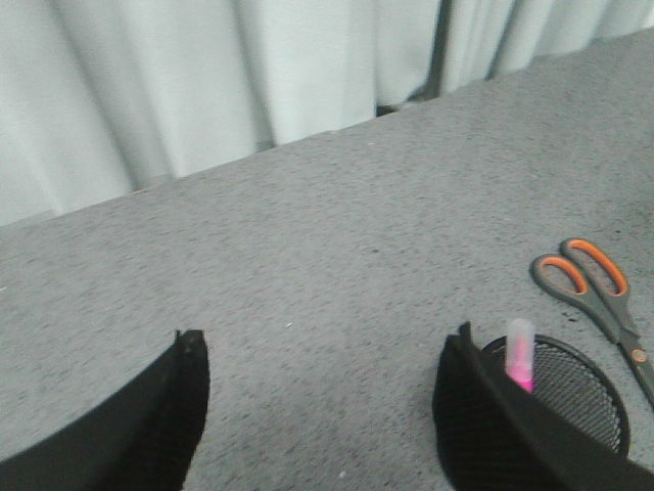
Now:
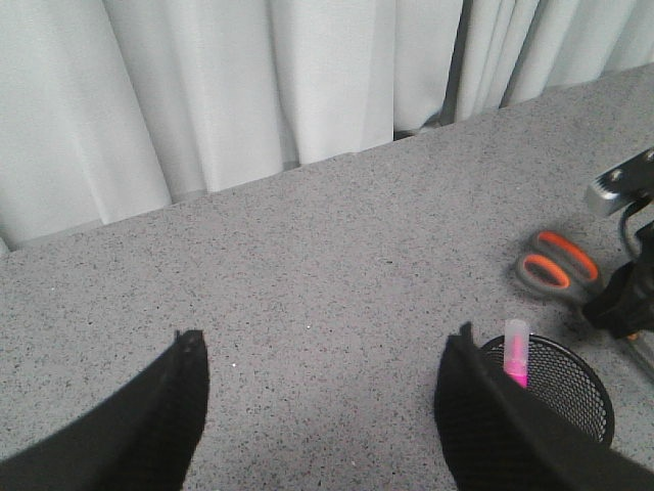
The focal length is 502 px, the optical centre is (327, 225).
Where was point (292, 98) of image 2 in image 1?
[265, 72]
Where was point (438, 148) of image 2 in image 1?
[424, 125]
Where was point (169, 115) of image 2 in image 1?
[126, 91]
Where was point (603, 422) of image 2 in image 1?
[617, 431]
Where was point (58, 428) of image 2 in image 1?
[10, 449]
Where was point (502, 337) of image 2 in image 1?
[504, 337]
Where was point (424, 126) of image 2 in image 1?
[408, 100]
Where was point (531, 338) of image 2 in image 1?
[536, 338]
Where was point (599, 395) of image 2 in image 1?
[611, 401]
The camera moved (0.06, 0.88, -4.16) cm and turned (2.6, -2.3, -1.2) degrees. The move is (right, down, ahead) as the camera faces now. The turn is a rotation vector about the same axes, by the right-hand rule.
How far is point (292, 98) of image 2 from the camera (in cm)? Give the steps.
Same point in image 1: (265, 72)
Lens distortion: small
Without the rotation = (265, 72) rotated by (-2.6, 2.3, 1.2) degrees = (289, 96)
Disparity in x = 289 − 292 = -3 px, too small to triangulate
Estimated depth ≈ 54.1 cm
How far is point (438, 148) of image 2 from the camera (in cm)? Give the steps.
Same point in image 1: (424, 125)
Lens distortion: small
Without the rotation = (424, 125) rotated by (-2.6, 2.3, 1.2) degrees = (446, 150)
Disparity in x = 446 − 438 = 8 px, too small to triangulate
Estimated depth ≈ 63.2 cm
